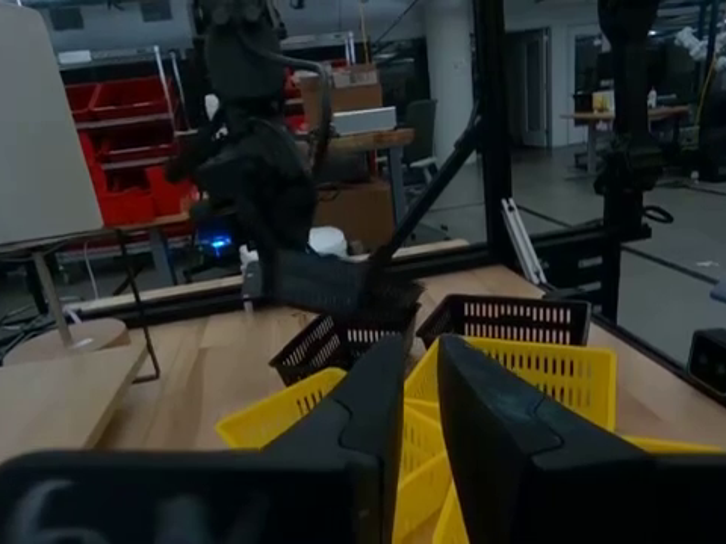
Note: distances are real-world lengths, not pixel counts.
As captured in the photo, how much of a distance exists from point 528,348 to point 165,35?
447.7 cm

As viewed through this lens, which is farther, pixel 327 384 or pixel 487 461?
pixel 327 384

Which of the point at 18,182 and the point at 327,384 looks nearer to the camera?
the point at 327,384

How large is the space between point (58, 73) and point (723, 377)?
763 mm

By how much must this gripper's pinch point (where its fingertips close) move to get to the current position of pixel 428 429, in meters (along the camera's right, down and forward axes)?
(0.032, 0.091, 0.232)

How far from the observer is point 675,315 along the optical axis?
213.7cm

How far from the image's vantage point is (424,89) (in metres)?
4.461

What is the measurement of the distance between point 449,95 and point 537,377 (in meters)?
4.368

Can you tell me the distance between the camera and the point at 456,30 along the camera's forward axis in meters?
4.204

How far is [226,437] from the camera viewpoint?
35.5 centimetres

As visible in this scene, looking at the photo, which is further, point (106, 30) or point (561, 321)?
point (106, 30)

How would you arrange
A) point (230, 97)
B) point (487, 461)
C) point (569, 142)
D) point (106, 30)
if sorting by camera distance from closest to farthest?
point (487, 461), point (230, 97), point (106, 30), point (569, 142)

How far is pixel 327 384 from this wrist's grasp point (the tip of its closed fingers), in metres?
0.306

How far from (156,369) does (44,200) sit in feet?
0.762

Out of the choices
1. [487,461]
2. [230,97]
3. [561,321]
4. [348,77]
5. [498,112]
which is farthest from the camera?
[348,77]

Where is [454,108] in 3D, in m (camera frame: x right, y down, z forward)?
(0.835, -1.490, 4.429)

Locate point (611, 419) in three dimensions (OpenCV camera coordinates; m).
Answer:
(0.174, 0.103, 0.332)

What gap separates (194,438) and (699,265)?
3.003 meters

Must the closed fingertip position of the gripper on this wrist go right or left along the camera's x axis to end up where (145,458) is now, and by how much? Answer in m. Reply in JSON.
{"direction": "left", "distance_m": 0.030}

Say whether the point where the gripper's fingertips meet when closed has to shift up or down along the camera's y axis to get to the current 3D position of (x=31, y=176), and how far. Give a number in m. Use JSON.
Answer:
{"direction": "up", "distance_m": 0.128}

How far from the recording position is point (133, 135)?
362.9 cm

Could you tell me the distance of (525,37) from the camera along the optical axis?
4.438m

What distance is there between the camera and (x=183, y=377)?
1.884 ft

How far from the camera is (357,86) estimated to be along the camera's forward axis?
2552 mm

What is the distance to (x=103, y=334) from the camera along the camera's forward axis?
662mm

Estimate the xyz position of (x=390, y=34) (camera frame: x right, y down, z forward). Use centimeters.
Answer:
(24.7, -207.4, 426.3)

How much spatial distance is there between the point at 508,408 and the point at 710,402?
443mm
